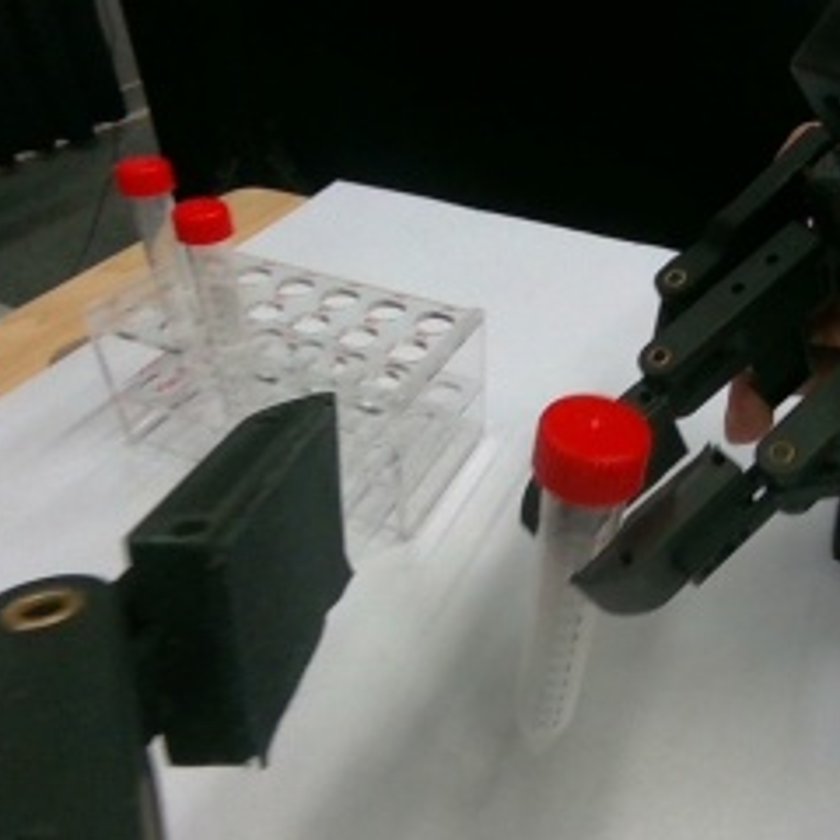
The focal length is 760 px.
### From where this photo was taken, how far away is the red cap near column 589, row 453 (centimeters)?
Around 14 centimetres

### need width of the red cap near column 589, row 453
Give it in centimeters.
Around 2 centimetres

